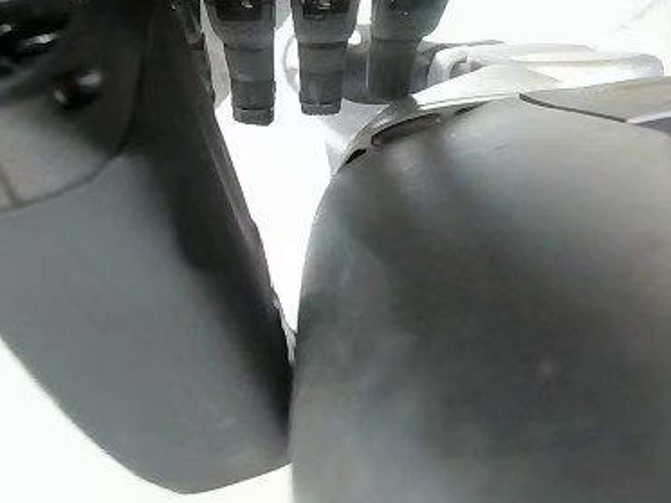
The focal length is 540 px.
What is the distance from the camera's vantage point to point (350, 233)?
0.248ft

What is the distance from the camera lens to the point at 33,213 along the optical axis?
0.049m

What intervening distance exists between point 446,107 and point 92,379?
9.4 cm

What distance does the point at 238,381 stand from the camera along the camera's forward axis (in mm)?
71

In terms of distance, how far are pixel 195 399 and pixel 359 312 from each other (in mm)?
25

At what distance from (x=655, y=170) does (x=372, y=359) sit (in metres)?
0.040

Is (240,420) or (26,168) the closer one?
(26,168)

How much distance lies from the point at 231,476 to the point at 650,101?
8.6 centimetres

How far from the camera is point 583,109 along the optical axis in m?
0.091

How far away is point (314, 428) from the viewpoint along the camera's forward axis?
6.2 cm

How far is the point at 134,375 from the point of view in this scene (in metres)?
0.065

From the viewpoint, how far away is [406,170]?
0.083 m

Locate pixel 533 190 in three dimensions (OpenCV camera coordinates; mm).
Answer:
(23, -7, 68)

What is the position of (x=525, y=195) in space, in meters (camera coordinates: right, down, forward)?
(0.022, -0.007, 0.067)

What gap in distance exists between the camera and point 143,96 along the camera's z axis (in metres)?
0.048

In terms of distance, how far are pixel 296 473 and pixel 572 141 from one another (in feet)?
0.185

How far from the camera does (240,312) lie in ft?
0.220

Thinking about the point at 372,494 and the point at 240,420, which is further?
the point at 240,420

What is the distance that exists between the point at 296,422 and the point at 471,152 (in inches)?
1.79

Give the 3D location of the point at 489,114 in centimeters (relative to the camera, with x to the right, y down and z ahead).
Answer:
(2.7, -2.4, 9.7)
